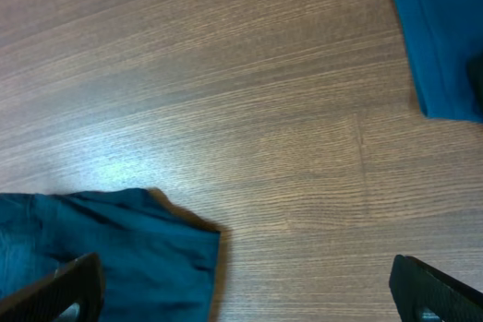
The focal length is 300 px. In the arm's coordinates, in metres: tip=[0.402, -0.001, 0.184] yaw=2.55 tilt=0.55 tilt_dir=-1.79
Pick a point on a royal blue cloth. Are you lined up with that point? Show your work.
Royal blue cloth: at (456, 24)
Where the gripper would land: (298, 211)
Gap right in the picture ≈ 0.138 m
Gap up in the picture ≈ 0.165 m
Picture right, in the arm's axes = (cos(yaw), sin(yaw)) = (cos(2.55), sin(2.55)) = (-0.830, 0.558)
Picture up, in the arm's axes = (-sin(yaw), cos(yaw)) = (-0.558, -0.830)
Move = gap right × picture right + gap up × picture up = 0.138 × (-0.830, 0.558) + 0.165 × (-0.558, -0.830) = (-0.207, -0.060) m
Goal = tip + move = (0.402, -0.001) + (-0.207, -0.060) = (0.195, -0.061) m
Length of the move = √((-0.207)² + (-0.060)²) = 0.216 m
Lined up (within 0.02 m)? 0.216 ≥ 0.02, so no
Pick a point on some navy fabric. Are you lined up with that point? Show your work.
Navy fabric: at (157, 252)
Where the gripper would land: (298, 211)
Gap right in the picture ≈ -0.148 m
Gap up in the picture ≈ -0.048 m
Picture right, in the arm's axes = (cos(yaw), sin(yaw)) = (cos(2.55), sin(2.55)) = (-0.830, 0.558)
Picture up, in the arm's axes = (-sin(yaw), cos(yaw)) = (-0.558, -0.830)
Move = gap right × picture right + gap up × picture up = -0.148 × (-0.830, 0.558) + (-0.048) × (-0.558, -0.830) = (0.150, -0.043) m
Goal = tip + move = (0.402, -0.001) + (0.150, -0.043) = (0.552, -0.044) m
Length of the move = √(0.150² + (-0.043)²) = 0.156 m
Lined up (within 0.02 m)? 0.156 ≥ 0.02, so no
